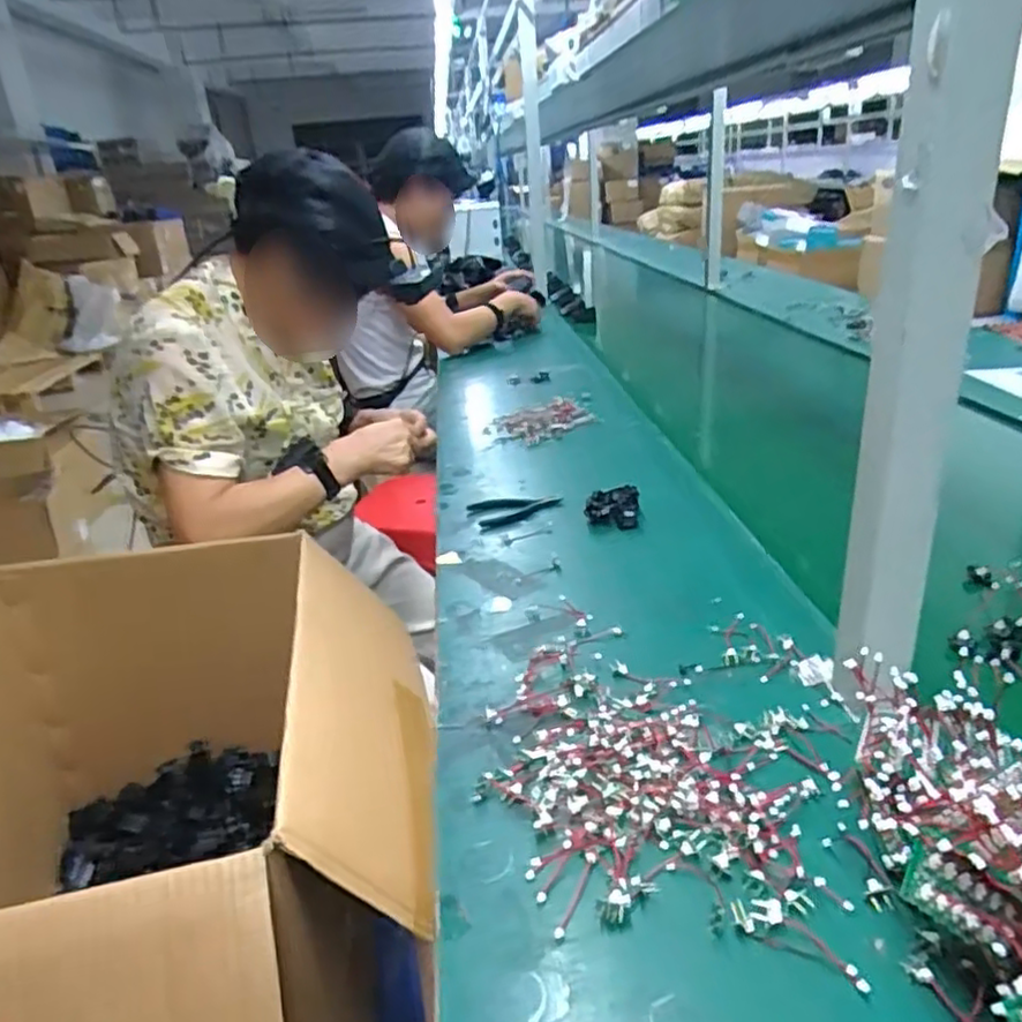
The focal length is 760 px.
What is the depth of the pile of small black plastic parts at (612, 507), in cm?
89.2
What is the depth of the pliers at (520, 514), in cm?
93.7
